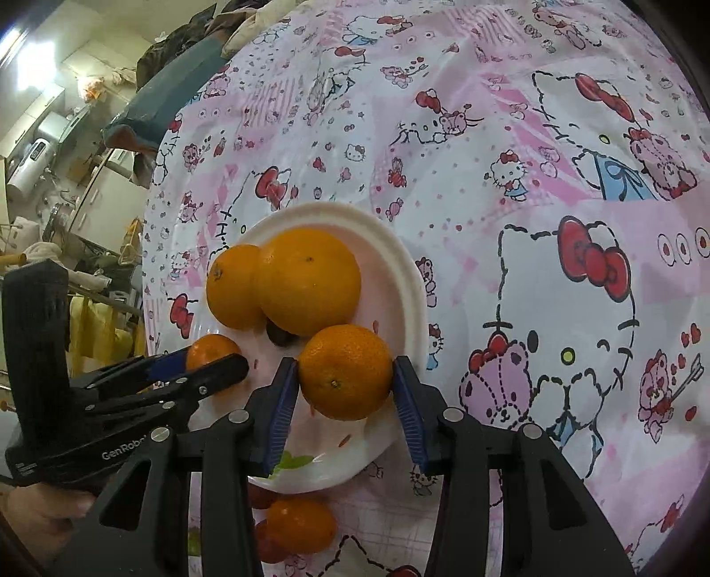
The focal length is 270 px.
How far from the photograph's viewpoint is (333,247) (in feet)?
0.498

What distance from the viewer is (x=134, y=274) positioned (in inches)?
59.61

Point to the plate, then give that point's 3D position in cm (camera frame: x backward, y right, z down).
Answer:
[400,266], at (-14.4, 3.0, -1.5)

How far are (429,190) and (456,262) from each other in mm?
54

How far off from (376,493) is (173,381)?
0.426 ft

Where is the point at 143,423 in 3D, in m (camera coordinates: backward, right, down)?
(-0.085, -0.087, 0.055)

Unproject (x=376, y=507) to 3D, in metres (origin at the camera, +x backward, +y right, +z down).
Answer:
(-0.122, 0.019, 0.122)

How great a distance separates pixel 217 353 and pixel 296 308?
70 millimetres

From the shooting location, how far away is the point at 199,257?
26.6 centimetres

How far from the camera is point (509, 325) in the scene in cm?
10.9

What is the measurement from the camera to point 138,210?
186.6 centimetres

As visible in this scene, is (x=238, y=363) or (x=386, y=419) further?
(x=238, y=363)

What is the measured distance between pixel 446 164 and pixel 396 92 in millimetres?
114

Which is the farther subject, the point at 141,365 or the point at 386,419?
the point at 141,365

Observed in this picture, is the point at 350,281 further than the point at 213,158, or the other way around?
the point at 213,158

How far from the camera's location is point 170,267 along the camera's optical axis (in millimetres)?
268

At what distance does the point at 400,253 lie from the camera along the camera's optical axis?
143 millimetres

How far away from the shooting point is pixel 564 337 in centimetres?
9.1
